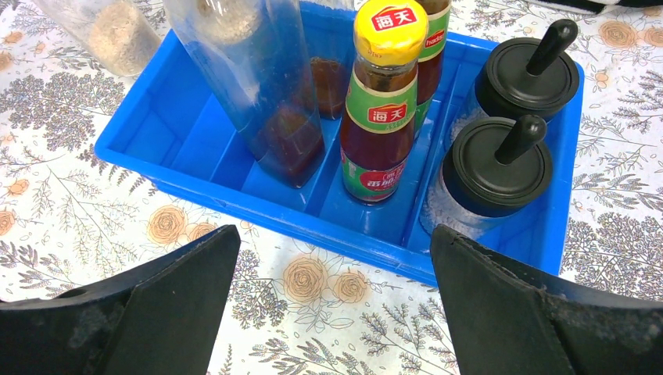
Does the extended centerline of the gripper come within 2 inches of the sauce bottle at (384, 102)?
yes
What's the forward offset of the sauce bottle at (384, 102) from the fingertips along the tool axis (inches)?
2.7
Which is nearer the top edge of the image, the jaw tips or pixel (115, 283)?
the jaw tips
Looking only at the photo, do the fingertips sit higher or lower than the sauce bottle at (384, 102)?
lower
